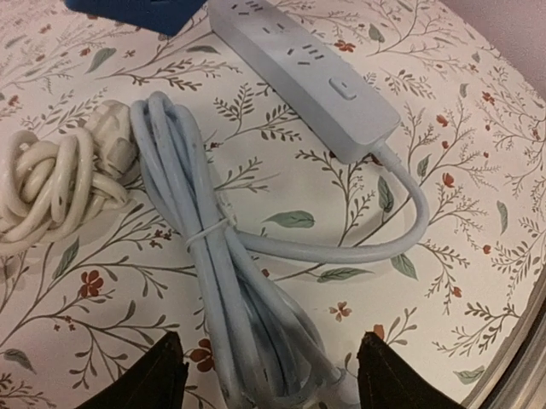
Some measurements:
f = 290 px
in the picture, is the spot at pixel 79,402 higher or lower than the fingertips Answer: lower
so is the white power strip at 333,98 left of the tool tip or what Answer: no
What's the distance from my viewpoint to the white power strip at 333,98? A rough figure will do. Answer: 16 centimetres
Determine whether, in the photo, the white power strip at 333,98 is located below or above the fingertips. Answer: above
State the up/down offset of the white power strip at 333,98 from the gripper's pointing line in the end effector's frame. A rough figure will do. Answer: 7 centimetres up
